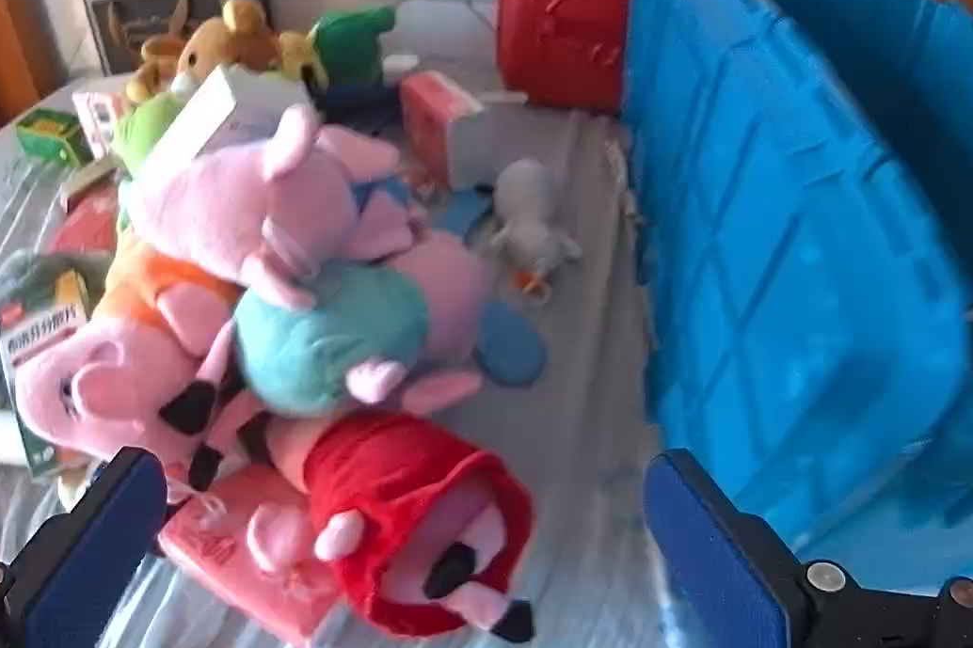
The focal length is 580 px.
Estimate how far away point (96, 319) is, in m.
0.294
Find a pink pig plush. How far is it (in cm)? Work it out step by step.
Pixel: (257, 215)
Opposite edges: (249, 144), (308, 307)
Apparent size = √((308 - 249)² + (307 - 144)²) = 173 px
True size ≈ 8.1 cm
Depth = focal length × true size / apparent size = 580 × 8.1 / 173 = 27.2 cm
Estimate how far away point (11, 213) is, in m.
0.591
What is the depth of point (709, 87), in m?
0.244
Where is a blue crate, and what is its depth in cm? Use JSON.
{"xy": [853, 168], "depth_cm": 13.1}
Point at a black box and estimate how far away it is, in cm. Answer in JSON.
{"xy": [132, 7], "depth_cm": 69.0}
